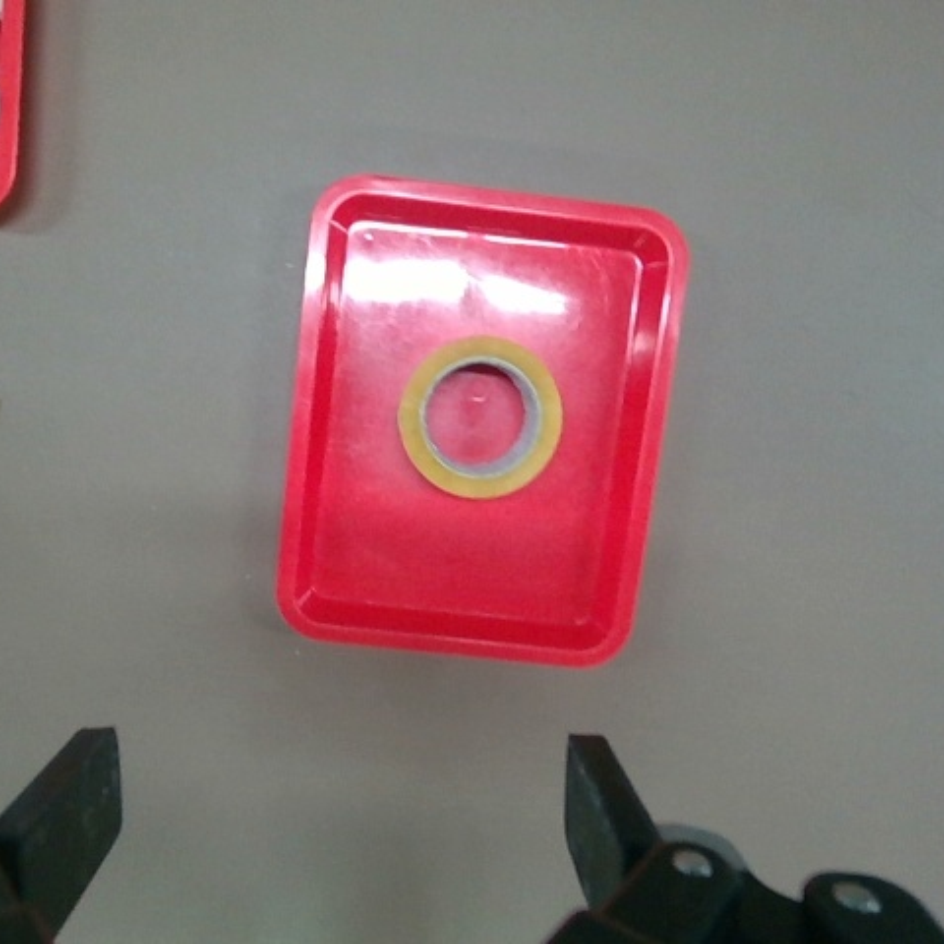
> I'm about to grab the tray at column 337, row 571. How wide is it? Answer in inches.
10.4 inches.
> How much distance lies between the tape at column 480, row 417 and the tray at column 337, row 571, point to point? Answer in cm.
15.9 centimetres.
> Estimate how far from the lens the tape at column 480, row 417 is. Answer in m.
0.568 metres.
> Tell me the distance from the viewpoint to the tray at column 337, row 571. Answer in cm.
58.2 centimetres.
